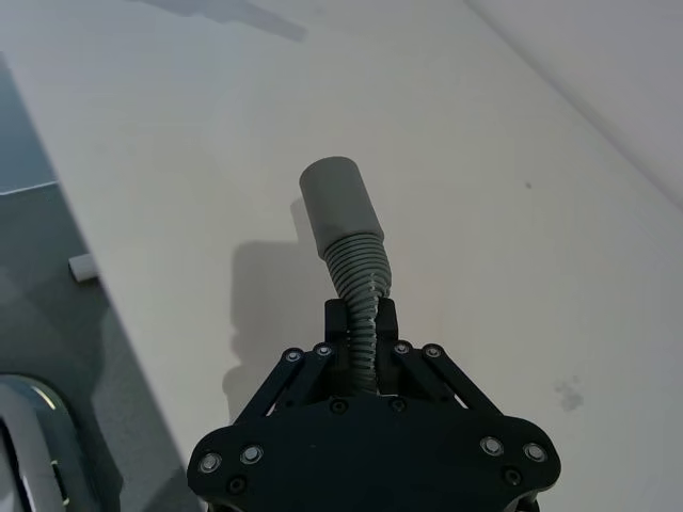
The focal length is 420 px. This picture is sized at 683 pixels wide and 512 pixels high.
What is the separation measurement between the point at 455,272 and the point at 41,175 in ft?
4.364

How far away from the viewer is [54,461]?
0.704m

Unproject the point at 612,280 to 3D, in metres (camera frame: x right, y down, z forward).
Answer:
(0.219, 0.020, 0.339)

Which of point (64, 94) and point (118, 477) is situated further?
point (118, 477)

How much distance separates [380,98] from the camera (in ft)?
1.266

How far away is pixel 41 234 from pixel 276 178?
117.6 cm

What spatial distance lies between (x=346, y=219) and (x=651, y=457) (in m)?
0.253

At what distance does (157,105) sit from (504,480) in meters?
0.300

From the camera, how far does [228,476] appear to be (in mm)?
101

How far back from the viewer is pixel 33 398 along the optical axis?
2.486 ft

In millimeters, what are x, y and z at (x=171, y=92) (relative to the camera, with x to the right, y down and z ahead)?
(-125, -118, 302)

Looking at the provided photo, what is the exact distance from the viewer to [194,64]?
33.2cm

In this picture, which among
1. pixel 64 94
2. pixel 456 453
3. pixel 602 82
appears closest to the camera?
pixel 456 453

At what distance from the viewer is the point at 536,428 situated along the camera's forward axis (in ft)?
0.367

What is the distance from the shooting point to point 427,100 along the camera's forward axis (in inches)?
15.94

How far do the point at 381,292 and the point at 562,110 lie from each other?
409 millimetres

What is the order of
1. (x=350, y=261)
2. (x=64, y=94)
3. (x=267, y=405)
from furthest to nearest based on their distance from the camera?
(x=64, y=94) > (x=350, y=261) > (x=267, y=405)

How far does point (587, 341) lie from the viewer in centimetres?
29.7

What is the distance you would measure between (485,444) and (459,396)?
29 mm

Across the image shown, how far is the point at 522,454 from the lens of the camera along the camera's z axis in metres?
0.104

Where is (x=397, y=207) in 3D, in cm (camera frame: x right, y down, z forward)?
(4.1, -3.6, 31.6)

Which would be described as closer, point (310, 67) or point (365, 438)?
point (365, 438)

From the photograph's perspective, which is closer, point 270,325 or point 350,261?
point 350,261
